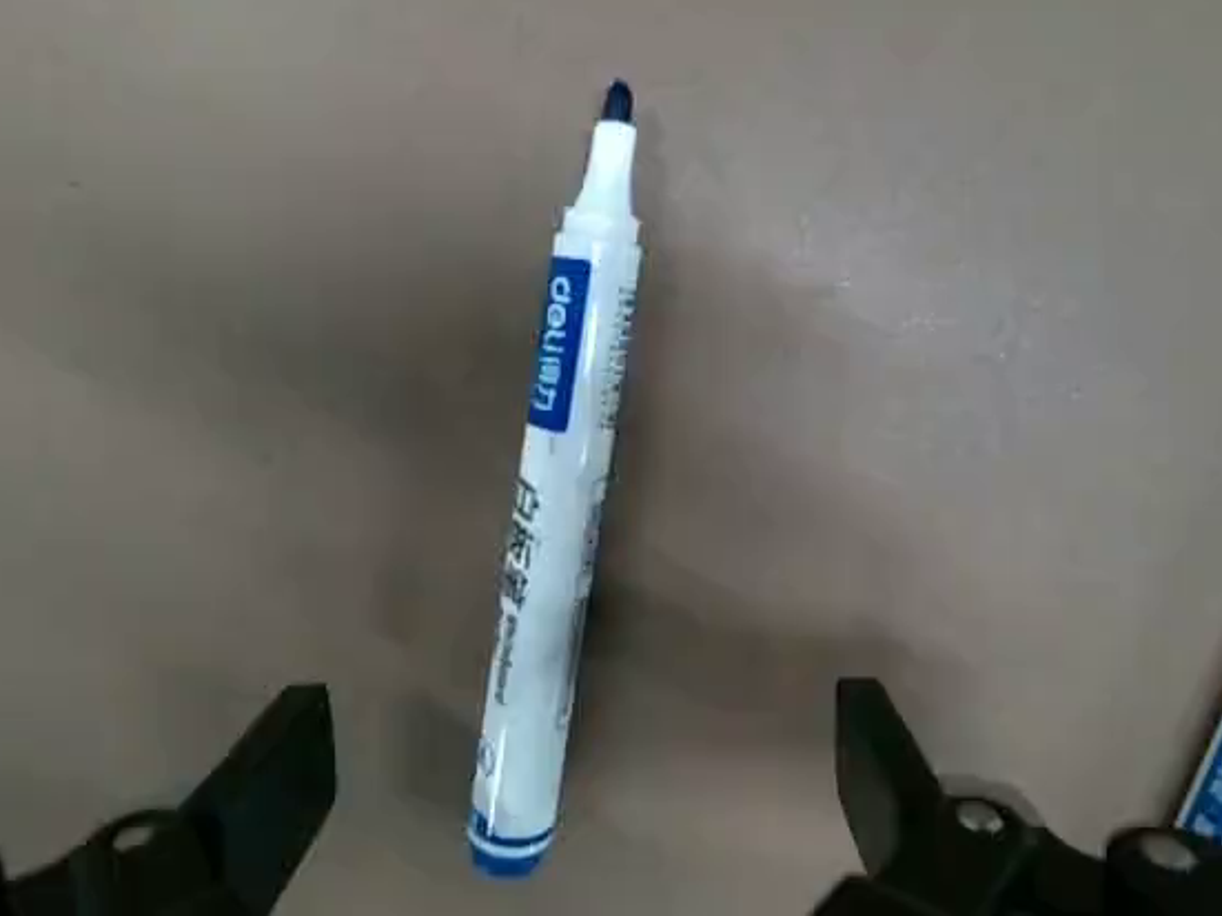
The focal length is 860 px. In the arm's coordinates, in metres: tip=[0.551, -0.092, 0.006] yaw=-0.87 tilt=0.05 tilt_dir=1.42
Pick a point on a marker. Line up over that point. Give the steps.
Marker: pixel (584, 327)
Where the gripper would land: (592, 686)
Gap right in the image ≈ 0.001 m
Gap up in the image ≈ 0.066 m
Image right, in the arm's axes = (cos(yaw), sin(yaw)) = (cos(-0.87), sin(-0.87)) = (0.645, -0.764)
Image up, in the arm's axes = (-sin(yaw), cos(yaw)) = (0.764, 0.645)
Move = gap right * image right + gap up * image up = 0.001 * (0.645, -0.764) + 0.066 * (0.764, 0.645) = (0.051, 0.042) m
Goal = tip + move = (0.551, -0.092) + (0.051, 0.042) = (0.602, -0.050) m
Distance to move = sqrt(0.051^2 + 0.042^2) = 0.066 m
Lined up before the move (within 0.02 m)? 0.066 >= 0.02, so no
